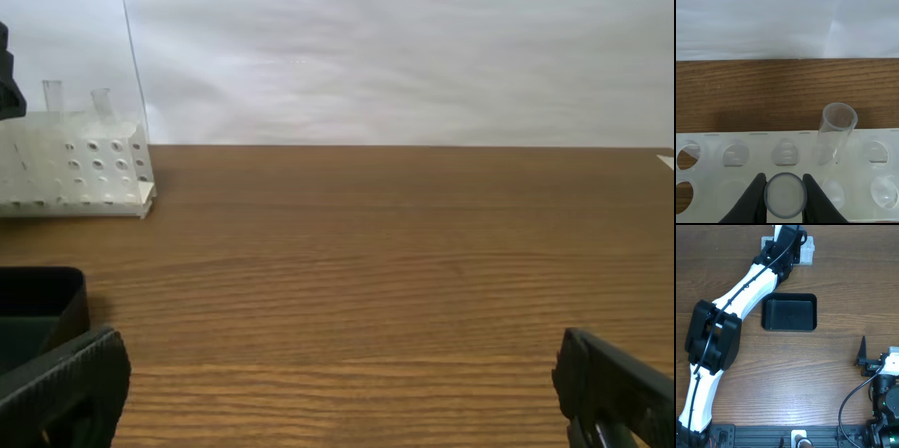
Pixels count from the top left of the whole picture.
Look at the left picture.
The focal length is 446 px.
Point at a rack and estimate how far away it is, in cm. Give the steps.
Location: (44, 167)
Edges: (29, 113), (49, 214)
Apparent size = √((49 − 29)² + (214 − 113)²) = 103 px
True size ≈ 10.0 cm
Distance from the camera = focal length × true size ÷ apparent size = 446 × 10.0 ÷ 103 = 43.3 cm
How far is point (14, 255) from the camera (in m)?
0.392
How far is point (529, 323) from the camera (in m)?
0.347
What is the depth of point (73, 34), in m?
0.529
